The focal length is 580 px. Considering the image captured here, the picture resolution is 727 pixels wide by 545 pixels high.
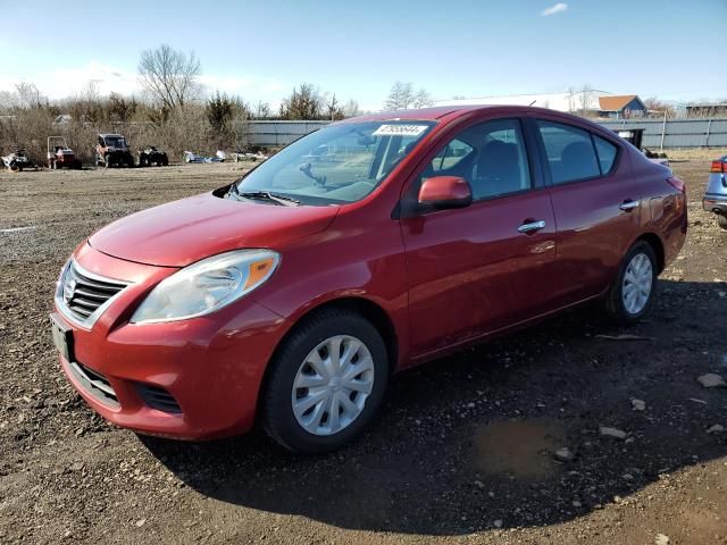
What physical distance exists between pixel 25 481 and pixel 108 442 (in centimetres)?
42

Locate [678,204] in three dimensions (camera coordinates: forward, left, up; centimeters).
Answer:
(490, -265, 57)

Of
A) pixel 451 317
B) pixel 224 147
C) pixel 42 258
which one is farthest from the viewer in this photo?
pixel 224 147

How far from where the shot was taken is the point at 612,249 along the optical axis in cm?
429

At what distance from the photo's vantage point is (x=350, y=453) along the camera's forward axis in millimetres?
2980

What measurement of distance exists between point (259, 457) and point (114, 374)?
0.84 meters

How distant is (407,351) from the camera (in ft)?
10.4

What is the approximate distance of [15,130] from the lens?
3809 centimetres

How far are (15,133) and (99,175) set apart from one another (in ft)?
56.7

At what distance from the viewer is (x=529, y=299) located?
376 centimetres

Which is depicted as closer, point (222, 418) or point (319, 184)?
point (222, 418)

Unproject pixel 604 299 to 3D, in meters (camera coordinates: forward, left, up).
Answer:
(4.51, -1.86, -0.21)

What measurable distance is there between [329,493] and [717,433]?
2.10 metres

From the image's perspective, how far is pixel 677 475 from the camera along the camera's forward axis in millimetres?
2770

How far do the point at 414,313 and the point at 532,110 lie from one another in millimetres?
1819

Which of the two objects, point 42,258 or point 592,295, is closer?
point 592,295

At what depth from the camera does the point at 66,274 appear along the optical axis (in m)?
3.14

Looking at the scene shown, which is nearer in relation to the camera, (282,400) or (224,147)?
(282,400)

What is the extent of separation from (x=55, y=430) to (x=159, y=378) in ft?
3.82

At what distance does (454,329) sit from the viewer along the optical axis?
3.37 metres

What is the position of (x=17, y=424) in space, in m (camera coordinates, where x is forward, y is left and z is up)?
(3.27, 1.94, -0.85)

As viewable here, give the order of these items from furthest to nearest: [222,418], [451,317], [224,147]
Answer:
[224,147] > [451,317] > [222,418]

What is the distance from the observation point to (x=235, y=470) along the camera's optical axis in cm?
286
